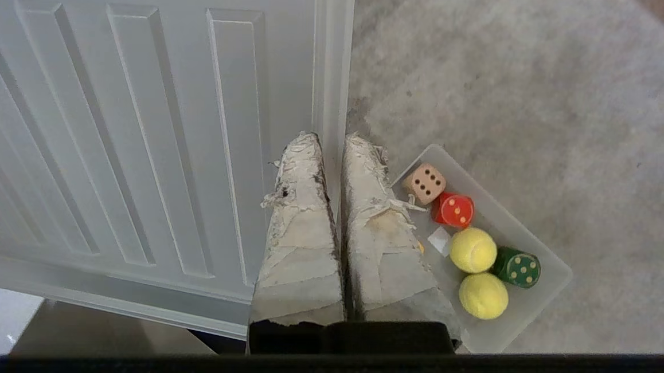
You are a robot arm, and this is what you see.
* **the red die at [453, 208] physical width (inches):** 2
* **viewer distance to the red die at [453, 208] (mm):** 528
